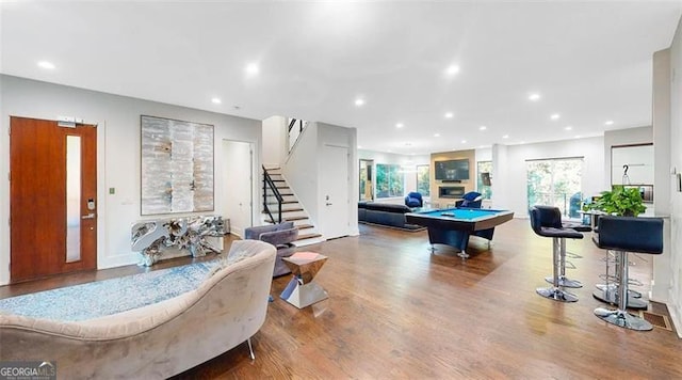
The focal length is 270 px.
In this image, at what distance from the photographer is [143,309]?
88.2 inches

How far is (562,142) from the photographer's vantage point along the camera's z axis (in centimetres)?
982

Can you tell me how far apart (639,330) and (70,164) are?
25.0 ft

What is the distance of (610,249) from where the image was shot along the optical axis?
279cm

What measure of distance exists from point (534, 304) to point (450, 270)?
52.9 inches

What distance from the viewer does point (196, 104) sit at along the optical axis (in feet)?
17.2

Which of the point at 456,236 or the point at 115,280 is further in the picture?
the point at 456,236

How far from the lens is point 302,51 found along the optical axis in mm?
3203

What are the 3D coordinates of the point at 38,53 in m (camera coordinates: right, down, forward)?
(-3.59, -1.61, 3.25)

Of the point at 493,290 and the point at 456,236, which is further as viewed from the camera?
the point at 456,236

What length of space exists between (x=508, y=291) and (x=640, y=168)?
7952 mm

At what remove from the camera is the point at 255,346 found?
244cm

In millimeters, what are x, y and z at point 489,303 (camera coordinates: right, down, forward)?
(1760, 1343, 3236)

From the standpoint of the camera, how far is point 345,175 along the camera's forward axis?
24.5 feet

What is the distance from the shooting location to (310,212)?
7.02 meters

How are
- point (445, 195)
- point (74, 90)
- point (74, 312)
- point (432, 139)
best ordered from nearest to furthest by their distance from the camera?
point (74, 312)
point (74, 90)
point (432, 139)
point (445, 195)

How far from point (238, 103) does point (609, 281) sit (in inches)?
258

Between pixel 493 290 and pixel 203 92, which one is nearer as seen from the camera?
pixel 493 290

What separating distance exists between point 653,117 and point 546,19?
2.01 metres

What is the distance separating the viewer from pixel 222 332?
204cm

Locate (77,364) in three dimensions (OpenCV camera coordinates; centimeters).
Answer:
(-140, 93, 146)

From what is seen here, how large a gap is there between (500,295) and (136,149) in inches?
245

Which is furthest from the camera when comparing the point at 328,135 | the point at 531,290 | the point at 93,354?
the point at 328,135
